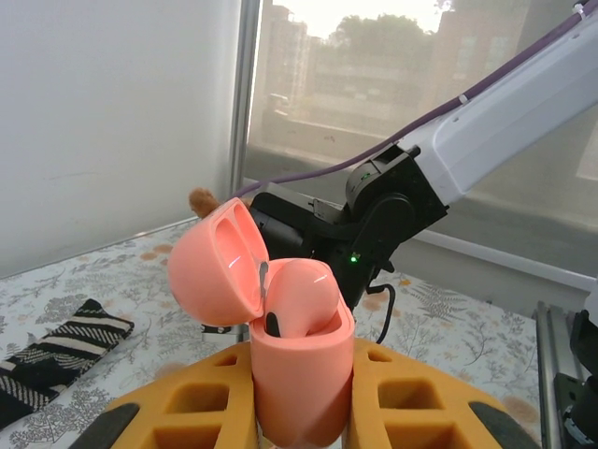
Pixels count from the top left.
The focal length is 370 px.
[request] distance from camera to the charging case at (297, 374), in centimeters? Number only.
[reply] 6.5
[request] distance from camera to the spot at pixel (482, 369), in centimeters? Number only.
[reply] 49.4
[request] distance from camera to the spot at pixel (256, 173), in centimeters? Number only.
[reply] 101.8
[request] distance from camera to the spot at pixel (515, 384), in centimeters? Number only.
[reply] 47.4
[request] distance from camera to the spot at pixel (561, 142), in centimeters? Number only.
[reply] 66.0
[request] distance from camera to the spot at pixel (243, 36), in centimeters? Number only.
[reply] 85.6
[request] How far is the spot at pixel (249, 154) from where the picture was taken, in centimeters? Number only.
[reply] 101.5
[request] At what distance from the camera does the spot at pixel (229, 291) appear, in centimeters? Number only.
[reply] 6.6
